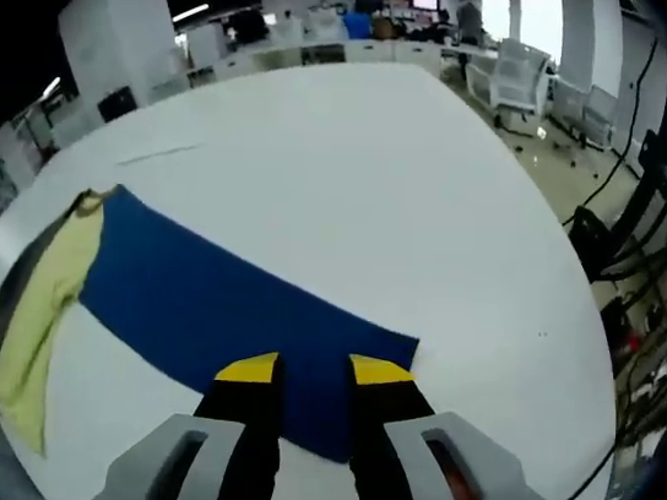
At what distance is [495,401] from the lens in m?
0.11

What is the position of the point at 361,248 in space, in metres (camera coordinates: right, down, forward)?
(0.021, -0.001, 0.199)

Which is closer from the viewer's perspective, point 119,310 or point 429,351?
point 429,351

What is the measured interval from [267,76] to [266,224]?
735 millimetres

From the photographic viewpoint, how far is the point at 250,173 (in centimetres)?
28.4

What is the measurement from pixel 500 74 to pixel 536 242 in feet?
5.88

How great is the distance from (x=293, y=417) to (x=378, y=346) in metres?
0.06

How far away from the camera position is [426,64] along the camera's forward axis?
1.60 meters

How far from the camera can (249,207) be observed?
24.2 centimetres

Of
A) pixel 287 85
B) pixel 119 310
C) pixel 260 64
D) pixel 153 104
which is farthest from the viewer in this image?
pixel 260 64

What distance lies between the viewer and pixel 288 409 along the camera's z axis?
12.2cm

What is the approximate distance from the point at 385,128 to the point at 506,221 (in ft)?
0.71

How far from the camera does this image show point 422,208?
0.731ft

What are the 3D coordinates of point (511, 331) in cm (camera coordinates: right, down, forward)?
(12.2, 5.6, 14.1)

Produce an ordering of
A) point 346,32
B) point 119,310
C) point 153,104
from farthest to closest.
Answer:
point 346,32 > point 153,104 > point 119,310

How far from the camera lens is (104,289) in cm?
18.1

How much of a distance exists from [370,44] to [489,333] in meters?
2.18

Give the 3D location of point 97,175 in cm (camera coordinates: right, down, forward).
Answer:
(-53.2, -16.7, 39.0)

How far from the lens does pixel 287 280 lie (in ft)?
0.60

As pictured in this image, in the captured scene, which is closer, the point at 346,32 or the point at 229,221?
the point at 229,221

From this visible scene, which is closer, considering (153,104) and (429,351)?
(429,351)

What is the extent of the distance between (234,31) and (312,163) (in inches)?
162.74

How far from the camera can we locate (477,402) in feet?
0.38
